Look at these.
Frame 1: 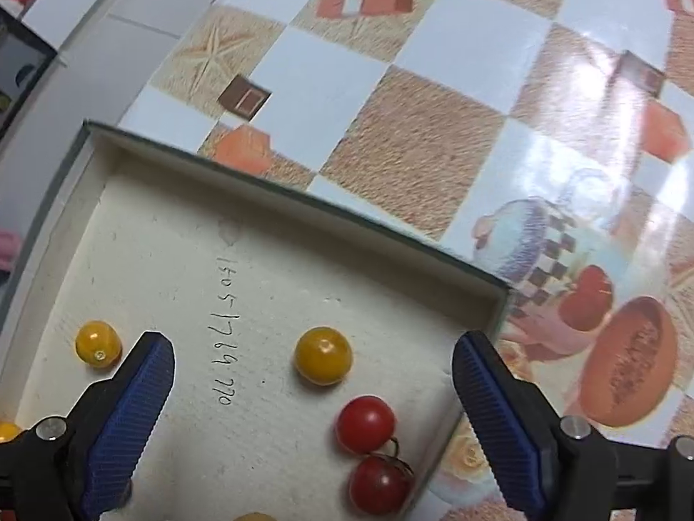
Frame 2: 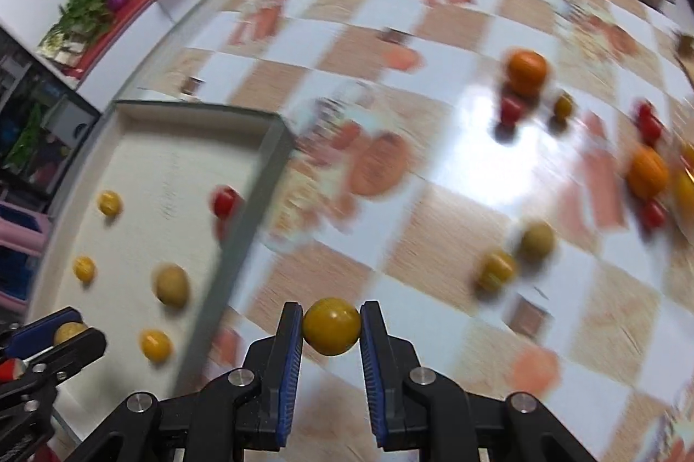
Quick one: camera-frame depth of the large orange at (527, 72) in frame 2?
189 millimeters
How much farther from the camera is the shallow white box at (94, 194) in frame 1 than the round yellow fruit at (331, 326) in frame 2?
107 millimeters
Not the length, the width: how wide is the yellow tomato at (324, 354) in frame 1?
21 millimeters
